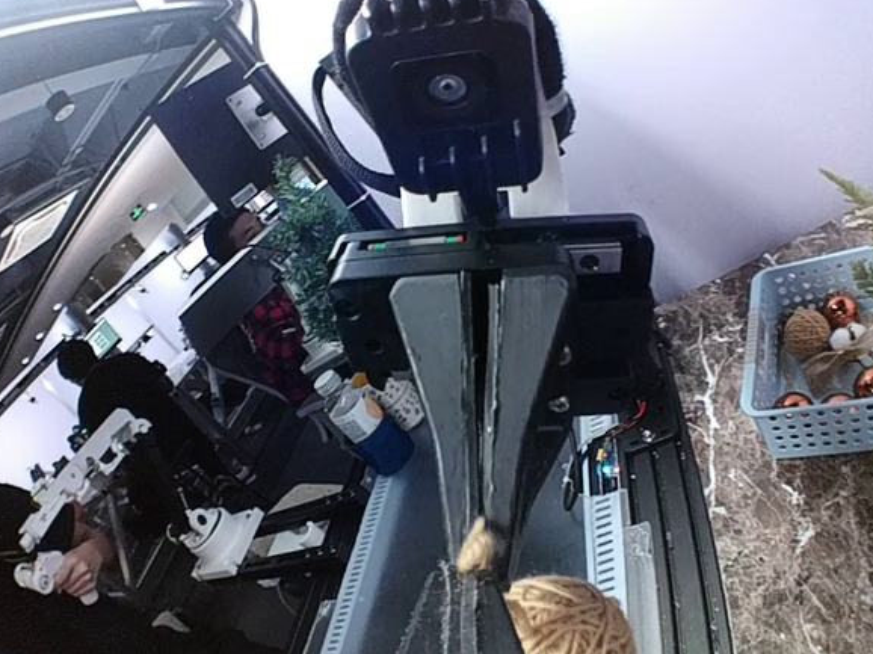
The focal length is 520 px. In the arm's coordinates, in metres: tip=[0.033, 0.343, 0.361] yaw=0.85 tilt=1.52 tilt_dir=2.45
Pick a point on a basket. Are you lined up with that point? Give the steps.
Basket: pixel (860, 425)
Going straight down, the gripper lands: below the picture
Offset right in the picture ≈ 0.202 m
Offset up in the picture ≈ 0.204 m
Picture right, in the arm's axes = (cos(yaw), sin(yaw)) = (cos(0.85), sin(0.85)) = (0.660, 0.751)
Picture up, in the arm's axes = (-sin(yaw), cos(yaw)) = (-0.751, 0.660)
Move = offset right * picture right + offset up * picture up = 0.202 * (0.660, 0.751) + 0.204 * (-0.751, 0.660) = (-0.020, 0.286) m
New position = tip + move = (0.033, 0.343) + (-0.020, 0.286) = (0.013, 0.629) m
Distance to move = sqrt((-0.020)^2 + 0.286^2) = 0.287 m
Lined up (within 0.02 m)? 0.287 >= 0.02, so no
